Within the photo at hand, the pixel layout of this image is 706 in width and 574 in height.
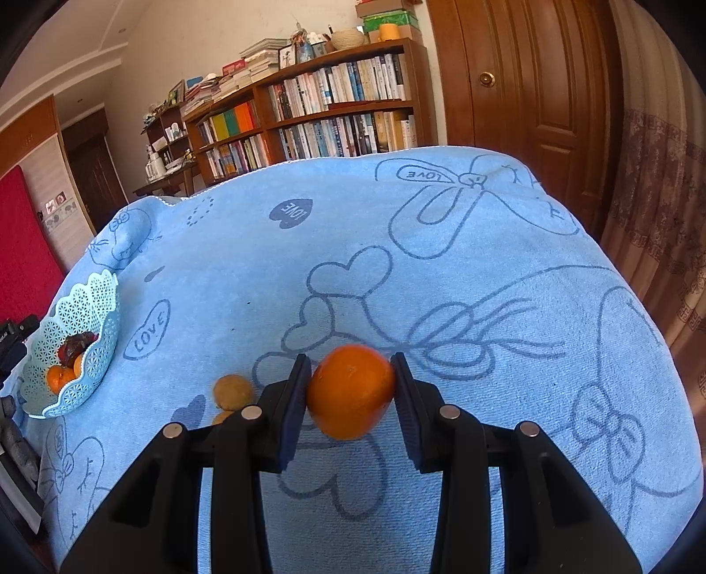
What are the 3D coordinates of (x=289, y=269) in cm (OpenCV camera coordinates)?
(-5.8, -2.1, 25.5)

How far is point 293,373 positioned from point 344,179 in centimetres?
35.8

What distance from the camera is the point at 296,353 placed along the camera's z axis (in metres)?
0.186

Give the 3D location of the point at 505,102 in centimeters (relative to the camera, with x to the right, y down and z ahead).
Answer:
(64.9, -79.1, 79.4)

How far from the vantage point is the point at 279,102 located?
1.134 metres

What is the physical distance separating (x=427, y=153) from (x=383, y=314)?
0.329 meters

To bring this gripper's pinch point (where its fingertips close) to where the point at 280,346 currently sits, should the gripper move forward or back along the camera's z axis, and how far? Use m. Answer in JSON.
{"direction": "forward", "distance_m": 0.064}

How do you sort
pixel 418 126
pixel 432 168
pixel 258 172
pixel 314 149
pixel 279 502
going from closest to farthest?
pixel 279 502
pixel 432 168
pixel 258 172
pixel 418 126
pixel 314 149

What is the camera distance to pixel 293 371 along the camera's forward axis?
0.104 metres

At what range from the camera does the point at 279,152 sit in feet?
4.357

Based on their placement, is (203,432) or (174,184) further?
(174,184)

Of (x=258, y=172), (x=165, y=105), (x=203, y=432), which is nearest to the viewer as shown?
(x=203, y=432)

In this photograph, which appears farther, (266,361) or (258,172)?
(258,172)

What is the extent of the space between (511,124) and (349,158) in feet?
3.076

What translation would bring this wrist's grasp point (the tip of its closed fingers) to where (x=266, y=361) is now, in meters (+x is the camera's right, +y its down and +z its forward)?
(-0.062, 0.014, 0.056)

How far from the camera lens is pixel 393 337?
0.181m

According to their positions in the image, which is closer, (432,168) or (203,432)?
(203,432)

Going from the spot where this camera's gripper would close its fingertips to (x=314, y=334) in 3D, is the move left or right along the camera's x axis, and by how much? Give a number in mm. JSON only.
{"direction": "left", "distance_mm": 27}

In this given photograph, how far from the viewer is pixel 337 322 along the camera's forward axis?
199 mm

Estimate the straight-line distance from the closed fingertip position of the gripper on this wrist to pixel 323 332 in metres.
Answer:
0.069

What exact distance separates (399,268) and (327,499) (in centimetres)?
18.2

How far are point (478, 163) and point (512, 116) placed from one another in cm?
86.6

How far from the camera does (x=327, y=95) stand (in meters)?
1.009

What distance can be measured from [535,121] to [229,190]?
3.872 feet

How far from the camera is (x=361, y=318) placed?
0.198 meters

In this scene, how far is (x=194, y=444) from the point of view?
0.064m

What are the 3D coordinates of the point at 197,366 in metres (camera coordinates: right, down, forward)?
(-0.125, 0.061, 0.190)
